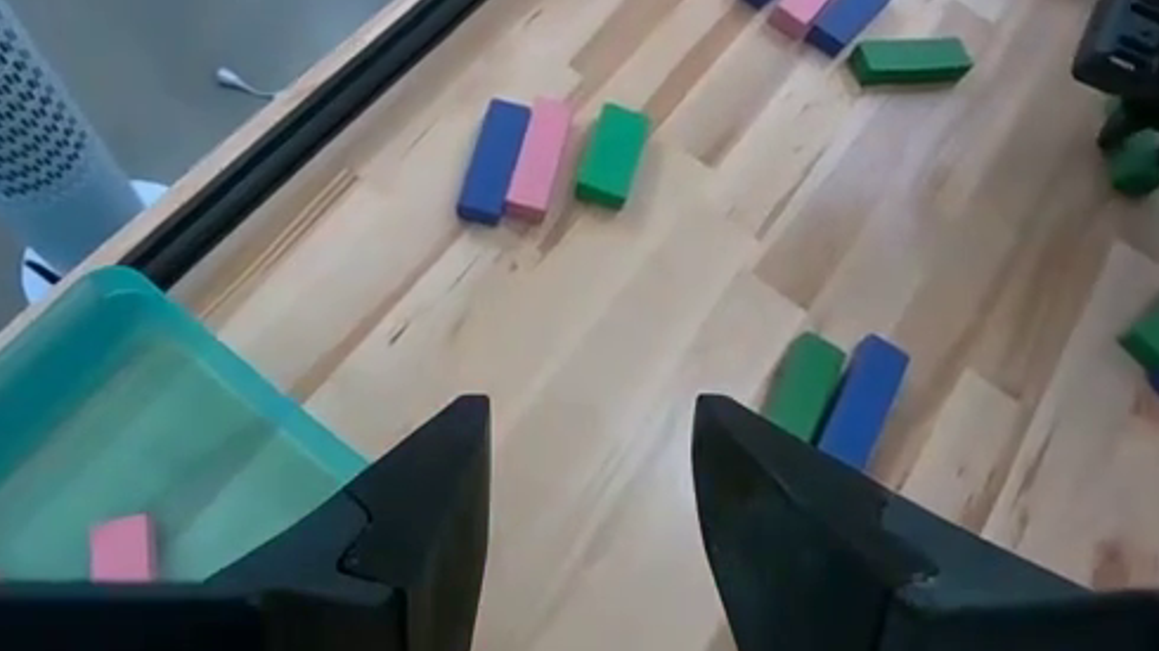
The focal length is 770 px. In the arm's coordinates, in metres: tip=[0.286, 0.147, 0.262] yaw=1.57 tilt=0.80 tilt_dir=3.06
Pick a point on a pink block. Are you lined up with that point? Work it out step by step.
Pink block: at (124, 545)
Where the gripper would land if lowered vertically: (510, 598)
Gap right in the picture ~ -0.170 m
Gap up in the picture ~ 0.018 m
Picture right, in the arm's axes = (cos(yaw), sin(yaw)) = (cos(1.57), sin(1.57)) = (0.001, 1.000)
Picture up, in the arm's axes = (-sin(yaw), cos(yaw)) = (-1.000, 0.001)
Move = gap right * picture right + gap up * picture up = -0.170 * (0.001, 1.000) + 0.018 * (-1.000, 0.001) = (-0.018, -0.170) m
Goal = tip + move = (0.286, 0.147) + (-0.018, -0.170) = (0.268, -0.023) m
Distance to move = sqrt((-0.018)**2 + (-0.170)**2) = 0.171 m
Lined up (within 0.02 m)? 0.171 >= 0.02, so no
